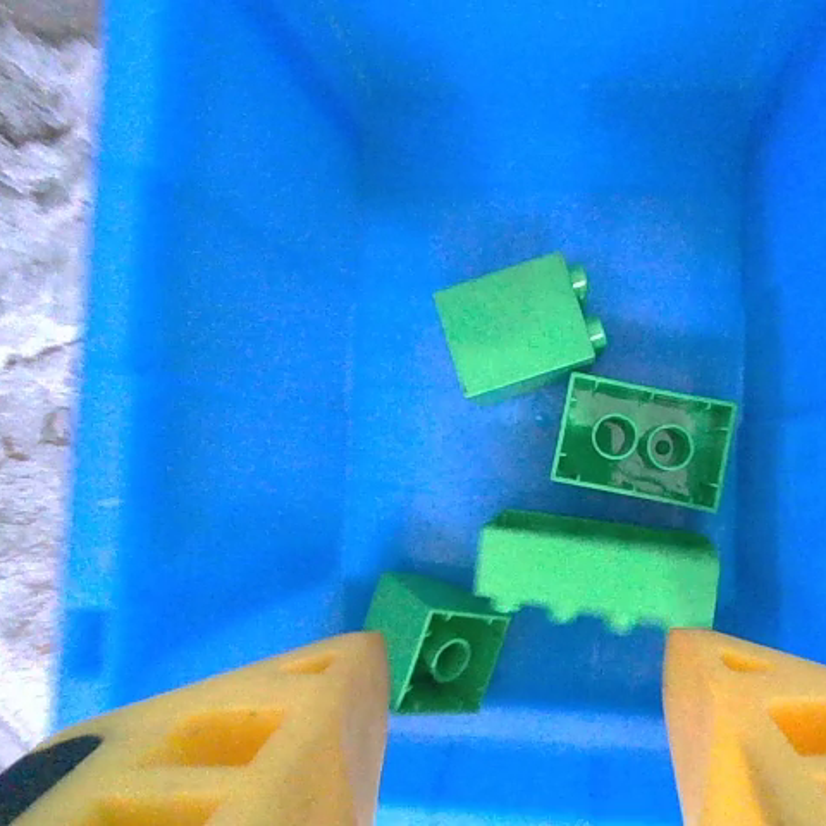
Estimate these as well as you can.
<question>Which lies at a smaller distance from the gripper's fingertips, the lighter green lego seen at (517, 331) or the blue bin seen at (797, 190)?</question>
<answer>The lighter green lego</answer>
<question>Horizontally, is the gripper to the left or right of the green brick seen at (628, 575) in the frame?</question>
<answer>Left</answer>
<question>To put the blue bin seen at (797, 190) at the green brick seen at (628, 575), which way in the frame must it move? Answer with up or down.</question>
<answer>Down</answer>
<question>Would advancing the gripper 200 millimetres along its pointing direction leave the fingertips short of the point level with the green brick seen at (628, 575)? (Y/N)</question>
<answer>N</answer>
